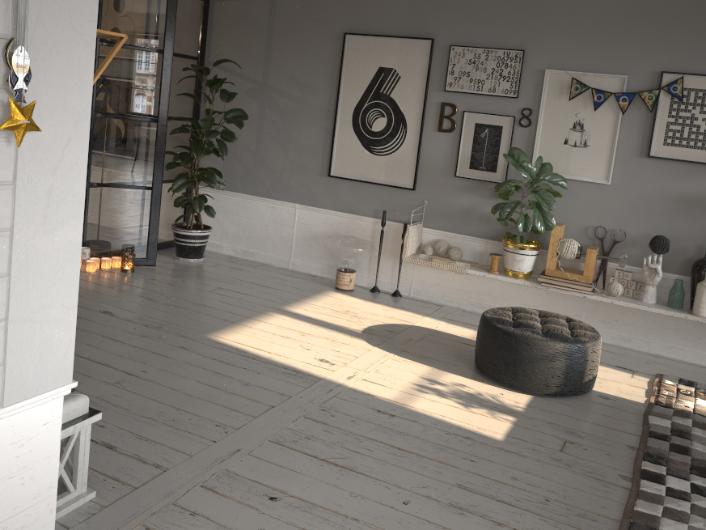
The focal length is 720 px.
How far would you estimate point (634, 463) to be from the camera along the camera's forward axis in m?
3.44

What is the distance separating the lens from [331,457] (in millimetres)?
3164

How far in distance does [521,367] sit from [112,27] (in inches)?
155

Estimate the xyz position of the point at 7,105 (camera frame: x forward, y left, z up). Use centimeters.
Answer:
(174, 85, 39)

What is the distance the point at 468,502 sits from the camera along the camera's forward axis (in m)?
2.93

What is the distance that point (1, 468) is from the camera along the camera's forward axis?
2.02 metres

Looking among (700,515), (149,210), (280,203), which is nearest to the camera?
(700,515)

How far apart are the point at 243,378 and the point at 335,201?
263 centimetres

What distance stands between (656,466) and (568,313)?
7.12 ft

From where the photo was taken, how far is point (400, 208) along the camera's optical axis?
5960mm

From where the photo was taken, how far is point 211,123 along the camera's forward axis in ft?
19.2

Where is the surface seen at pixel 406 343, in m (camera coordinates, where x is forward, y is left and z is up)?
(4.80, -0.35, -0.51)

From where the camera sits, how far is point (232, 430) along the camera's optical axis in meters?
3.30

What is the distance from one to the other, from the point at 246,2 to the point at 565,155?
3.19m

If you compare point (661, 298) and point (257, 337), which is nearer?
point (257, 337)

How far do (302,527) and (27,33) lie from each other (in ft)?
6.12

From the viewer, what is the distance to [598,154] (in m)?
5.18

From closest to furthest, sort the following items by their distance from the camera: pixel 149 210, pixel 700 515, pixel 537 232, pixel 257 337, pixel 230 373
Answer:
1. pixel 700 515
2. pixel 230 373
3. pixel 257 337
4. pixel 537 232
5. pixel 149 210

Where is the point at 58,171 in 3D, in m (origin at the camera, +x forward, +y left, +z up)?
(1.93, 0.80, 0.25)

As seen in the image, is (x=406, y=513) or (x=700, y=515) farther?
(x=700, y=515)

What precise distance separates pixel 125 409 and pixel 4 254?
1.71 metres

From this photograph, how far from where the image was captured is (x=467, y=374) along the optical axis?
14.3 ft

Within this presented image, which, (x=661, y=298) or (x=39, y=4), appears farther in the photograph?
(x=661, y=298)
